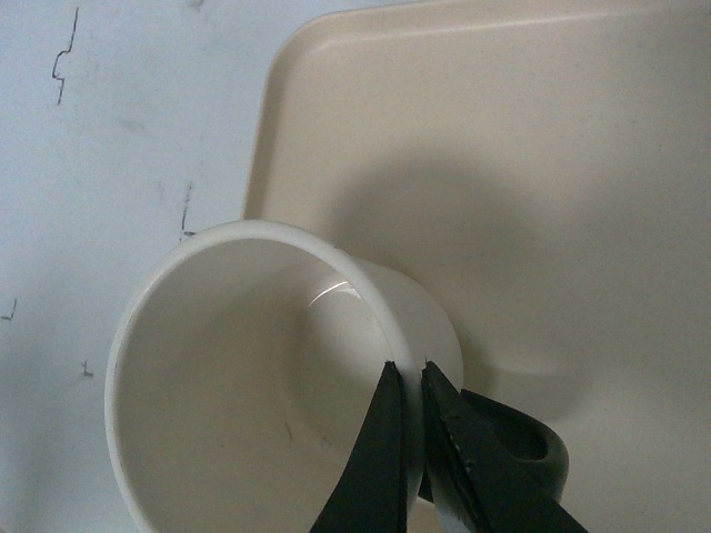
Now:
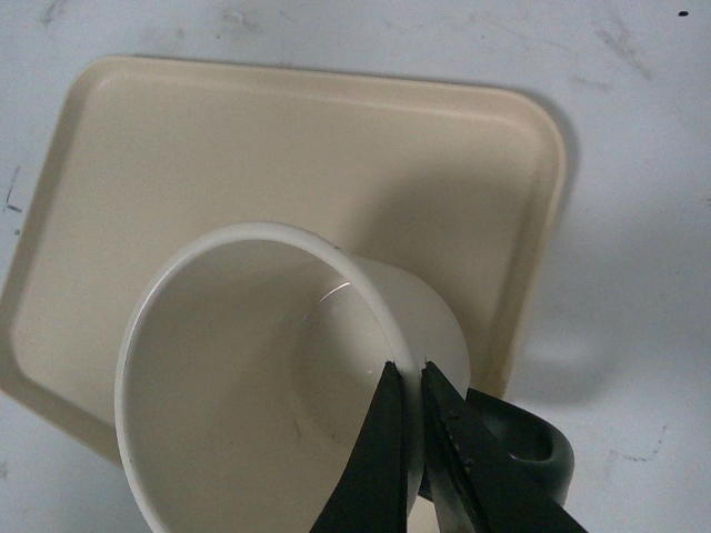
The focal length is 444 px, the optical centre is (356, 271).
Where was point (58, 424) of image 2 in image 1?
hidden
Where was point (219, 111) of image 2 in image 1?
[516, 54]
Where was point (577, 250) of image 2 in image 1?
out of view
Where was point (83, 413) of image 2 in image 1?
hidden
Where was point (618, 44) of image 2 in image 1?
out of view
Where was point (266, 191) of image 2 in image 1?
[636, 145]
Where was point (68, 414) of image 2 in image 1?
hidden
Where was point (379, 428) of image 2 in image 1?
on the gripper
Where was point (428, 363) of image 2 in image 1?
on the gripper
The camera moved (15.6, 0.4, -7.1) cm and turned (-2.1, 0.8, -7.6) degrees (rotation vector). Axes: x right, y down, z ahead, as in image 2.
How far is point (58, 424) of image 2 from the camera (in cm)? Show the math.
Same point in image 1: hidden, so can't triangulate
Depth by eye ≈ 25.6 cm
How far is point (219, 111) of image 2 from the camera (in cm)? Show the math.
Same point in image 1: (516, 54)
Lens distortion: small
Without the rotation = (516, 54) rotated by (2.1, -0.8, 7.6) degrees = (540, 58)
Disparity in x = 540 - 219 = 321 px
Pixels from centre = 540 - 356 = 184 px
Depth = (focal length · move right - pixels from centre · move ahead) / disparity = (444 · 15.6 - 184 · (-7.1)) / 321 = (6926.4 - (-1306.4)) / 321 = 8232.8 / 321 = 25.6 cm
